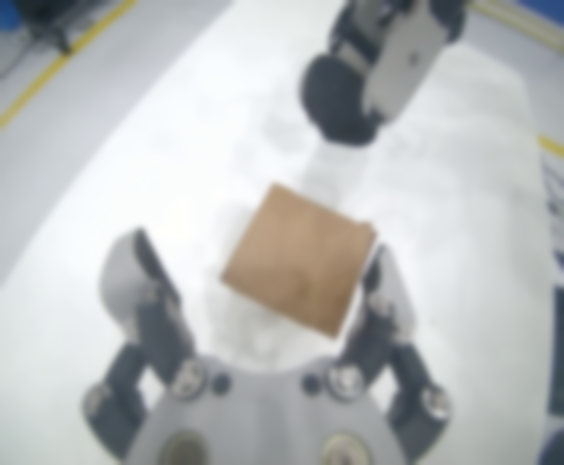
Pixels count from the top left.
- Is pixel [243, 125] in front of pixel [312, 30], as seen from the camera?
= Yes
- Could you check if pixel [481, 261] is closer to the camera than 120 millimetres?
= No
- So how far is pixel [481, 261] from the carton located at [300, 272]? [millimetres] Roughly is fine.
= 241
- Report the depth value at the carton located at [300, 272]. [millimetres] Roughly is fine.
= 143
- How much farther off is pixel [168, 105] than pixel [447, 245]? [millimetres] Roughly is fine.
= 43
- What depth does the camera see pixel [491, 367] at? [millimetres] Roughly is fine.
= 191
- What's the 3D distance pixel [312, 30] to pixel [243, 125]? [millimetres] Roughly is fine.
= 252
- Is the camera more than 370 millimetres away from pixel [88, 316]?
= No
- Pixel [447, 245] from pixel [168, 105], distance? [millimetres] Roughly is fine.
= 391
